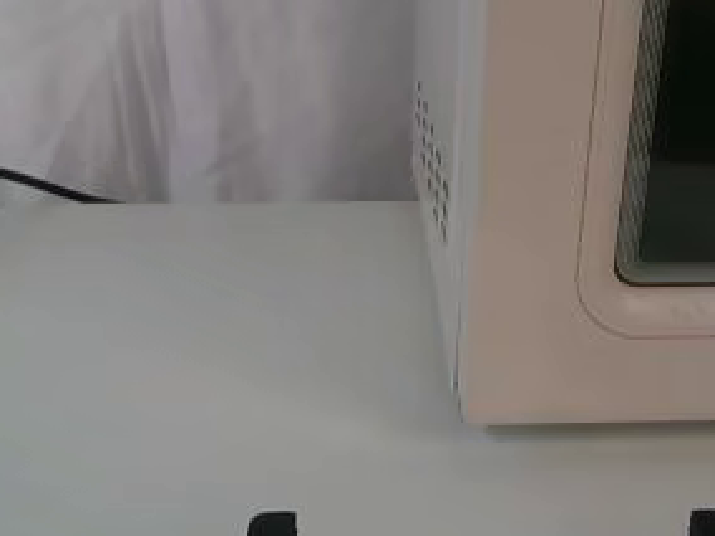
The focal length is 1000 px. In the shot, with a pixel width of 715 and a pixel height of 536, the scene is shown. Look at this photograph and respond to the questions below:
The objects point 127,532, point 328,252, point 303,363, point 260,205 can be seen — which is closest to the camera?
point 127,532

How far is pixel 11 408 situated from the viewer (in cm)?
42.8

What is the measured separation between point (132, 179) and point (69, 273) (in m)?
0.154

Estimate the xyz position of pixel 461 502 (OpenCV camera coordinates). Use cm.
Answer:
(3.8, 8.5, 36.7)

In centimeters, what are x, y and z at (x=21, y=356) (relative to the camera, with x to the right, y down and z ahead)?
(-15.1, 3.9, 46.8)

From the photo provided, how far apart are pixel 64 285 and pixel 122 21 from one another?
20.1cm

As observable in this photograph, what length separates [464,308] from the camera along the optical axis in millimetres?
368

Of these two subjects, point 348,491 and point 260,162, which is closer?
point 348,491

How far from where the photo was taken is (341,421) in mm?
415

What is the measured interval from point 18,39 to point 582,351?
0.446 meters

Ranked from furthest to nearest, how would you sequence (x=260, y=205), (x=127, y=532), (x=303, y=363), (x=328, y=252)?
(x=260, y=205) > (x=328, y=252) > (x=303, y=363) > (x=127, y=532)

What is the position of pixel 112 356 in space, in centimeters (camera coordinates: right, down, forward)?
(-11.1, 4.0, 46.9)

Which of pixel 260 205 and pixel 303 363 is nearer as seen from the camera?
pixel 303 363

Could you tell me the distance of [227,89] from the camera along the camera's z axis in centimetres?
66.6

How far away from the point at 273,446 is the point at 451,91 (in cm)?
15.5

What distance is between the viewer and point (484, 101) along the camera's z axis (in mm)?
328

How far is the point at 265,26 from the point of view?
25.59 inches

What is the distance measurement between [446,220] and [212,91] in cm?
31.0

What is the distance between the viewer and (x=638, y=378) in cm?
37.9

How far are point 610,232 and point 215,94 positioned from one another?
1.245 ft

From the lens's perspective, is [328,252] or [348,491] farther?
[328,252]

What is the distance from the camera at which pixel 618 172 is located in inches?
13.47

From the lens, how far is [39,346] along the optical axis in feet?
1.566
